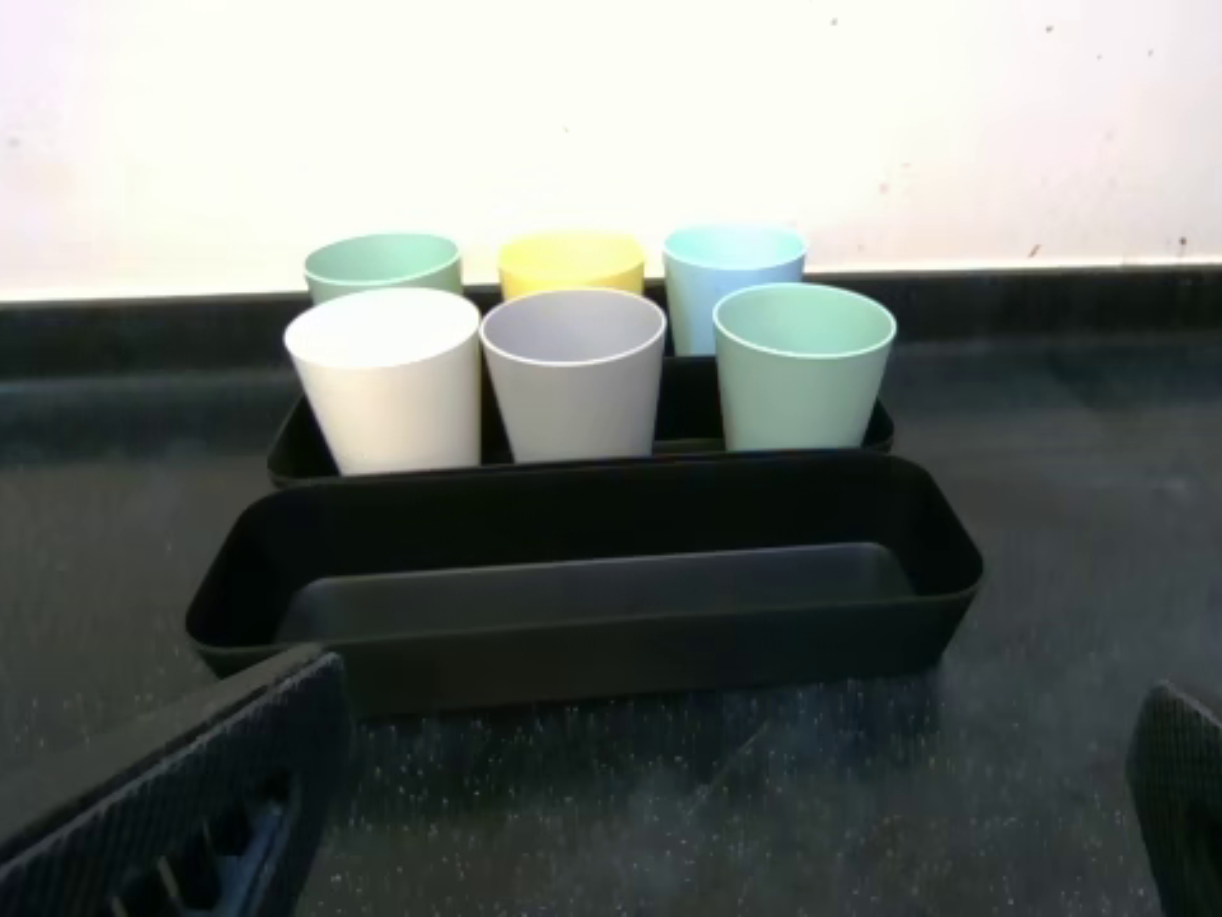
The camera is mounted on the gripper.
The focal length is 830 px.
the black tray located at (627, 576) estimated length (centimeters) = 25.6
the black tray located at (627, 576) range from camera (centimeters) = 33.1
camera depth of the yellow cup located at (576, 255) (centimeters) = 42.5
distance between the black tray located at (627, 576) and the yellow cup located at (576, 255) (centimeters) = 18.1
